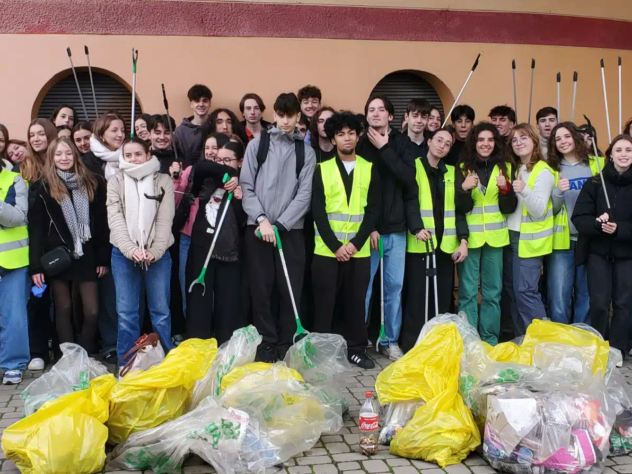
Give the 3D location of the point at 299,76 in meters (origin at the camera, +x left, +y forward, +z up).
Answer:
(0.16, 7.72, 1.57)

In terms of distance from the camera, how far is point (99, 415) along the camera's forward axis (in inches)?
159

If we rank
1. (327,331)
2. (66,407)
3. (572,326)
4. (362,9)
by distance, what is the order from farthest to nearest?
(362,9)
(327,331)
(572,326)
(66,407)

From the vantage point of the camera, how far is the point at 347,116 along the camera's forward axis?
5.76 meters

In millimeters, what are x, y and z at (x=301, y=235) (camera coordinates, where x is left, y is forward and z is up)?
(107, 6028, 14)

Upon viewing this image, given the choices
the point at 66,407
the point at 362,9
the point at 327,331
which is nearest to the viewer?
the point at 66,407

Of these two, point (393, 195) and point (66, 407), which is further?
point (393, 195)

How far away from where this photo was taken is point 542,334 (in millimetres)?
4732

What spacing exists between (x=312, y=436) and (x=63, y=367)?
4.96ft

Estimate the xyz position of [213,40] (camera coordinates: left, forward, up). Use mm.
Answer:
(974, 7521, 1871)

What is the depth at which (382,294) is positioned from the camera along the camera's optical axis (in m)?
6.28

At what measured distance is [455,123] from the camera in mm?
7163

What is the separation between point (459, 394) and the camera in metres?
4.28

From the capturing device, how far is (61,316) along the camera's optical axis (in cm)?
604

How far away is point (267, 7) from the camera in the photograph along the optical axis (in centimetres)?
760

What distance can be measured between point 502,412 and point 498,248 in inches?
105

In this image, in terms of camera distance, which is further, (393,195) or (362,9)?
(362,9)

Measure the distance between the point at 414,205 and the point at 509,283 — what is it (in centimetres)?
114

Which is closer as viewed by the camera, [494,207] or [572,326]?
[572,326]

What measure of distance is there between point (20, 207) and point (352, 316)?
256cm

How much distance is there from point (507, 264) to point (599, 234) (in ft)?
2.67

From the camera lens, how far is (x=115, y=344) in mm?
6351

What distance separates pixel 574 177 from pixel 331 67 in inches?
106
